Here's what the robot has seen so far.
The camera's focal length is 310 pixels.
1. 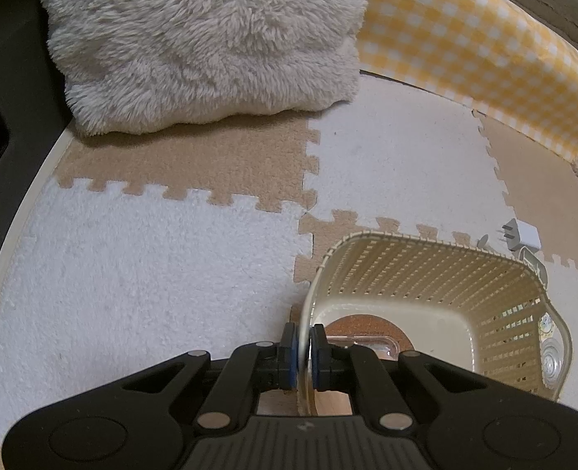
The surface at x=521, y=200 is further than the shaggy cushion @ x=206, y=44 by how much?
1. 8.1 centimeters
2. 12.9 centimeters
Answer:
2
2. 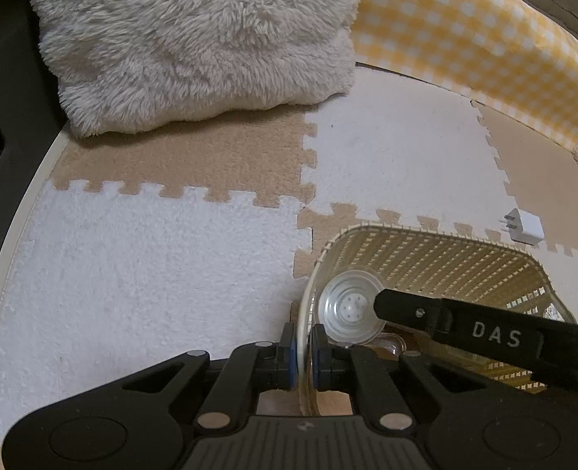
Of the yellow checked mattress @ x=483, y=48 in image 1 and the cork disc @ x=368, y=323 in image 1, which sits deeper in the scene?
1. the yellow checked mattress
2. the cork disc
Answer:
1
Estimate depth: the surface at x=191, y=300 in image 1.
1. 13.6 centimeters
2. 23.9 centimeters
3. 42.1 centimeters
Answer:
2
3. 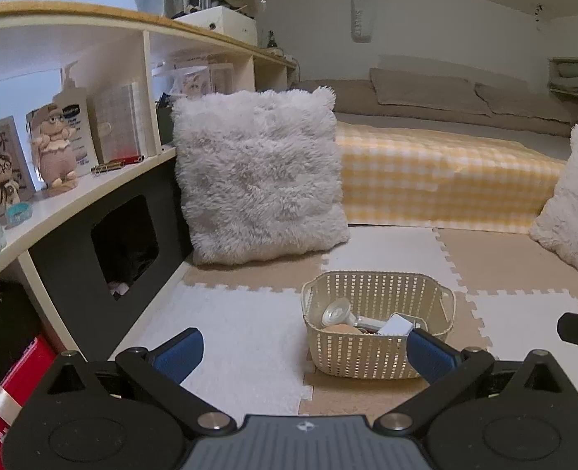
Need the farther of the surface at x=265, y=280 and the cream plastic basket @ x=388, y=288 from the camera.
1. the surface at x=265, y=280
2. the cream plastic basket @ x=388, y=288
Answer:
1
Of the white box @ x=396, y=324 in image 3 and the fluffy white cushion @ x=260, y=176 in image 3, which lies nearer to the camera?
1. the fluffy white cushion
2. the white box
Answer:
2
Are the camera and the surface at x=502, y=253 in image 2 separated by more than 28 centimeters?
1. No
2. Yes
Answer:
1
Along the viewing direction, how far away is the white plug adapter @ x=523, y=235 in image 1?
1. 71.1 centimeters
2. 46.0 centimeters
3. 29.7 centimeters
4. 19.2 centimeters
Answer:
3
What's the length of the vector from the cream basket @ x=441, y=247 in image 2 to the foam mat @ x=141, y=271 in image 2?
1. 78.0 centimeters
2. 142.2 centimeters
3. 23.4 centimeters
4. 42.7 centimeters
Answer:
3
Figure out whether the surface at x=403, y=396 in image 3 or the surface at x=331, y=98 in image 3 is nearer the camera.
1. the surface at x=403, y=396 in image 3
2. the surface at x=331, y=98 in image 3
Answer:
1
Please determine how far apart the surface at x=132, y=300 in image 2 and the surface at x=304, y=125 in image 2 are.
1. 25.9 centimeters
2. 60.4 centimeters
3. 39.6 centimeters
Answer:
1
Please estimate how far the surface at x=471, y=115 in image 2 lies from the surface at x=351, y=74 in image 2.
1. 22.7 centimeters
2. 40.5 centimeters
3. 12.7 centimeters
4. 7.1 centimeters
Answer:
1
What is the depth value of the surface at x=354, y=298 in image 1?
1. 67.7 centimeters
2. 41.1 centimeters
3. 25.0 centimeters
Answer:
3
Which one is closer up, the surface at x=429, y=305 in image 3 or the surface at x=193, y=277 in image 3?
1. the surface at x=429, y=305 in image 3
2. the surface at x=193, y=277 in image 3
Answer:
1
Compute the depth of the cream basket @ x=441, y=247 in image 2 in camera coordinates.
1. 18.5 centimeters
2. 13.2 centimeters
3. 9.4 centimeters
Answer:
1
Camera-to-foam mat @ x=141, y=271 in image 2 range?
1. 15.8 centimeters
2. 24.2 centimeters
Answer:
2
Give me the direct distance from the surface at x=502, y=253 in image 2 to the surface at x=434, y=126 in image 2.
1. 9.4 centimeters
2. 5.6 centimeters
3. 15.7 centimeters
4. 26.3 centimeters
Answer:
4
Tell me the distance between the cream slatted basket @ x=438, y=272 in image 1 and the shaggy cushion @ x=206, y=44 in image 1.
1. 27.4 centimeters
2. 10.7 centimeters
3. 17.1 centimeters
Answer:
1
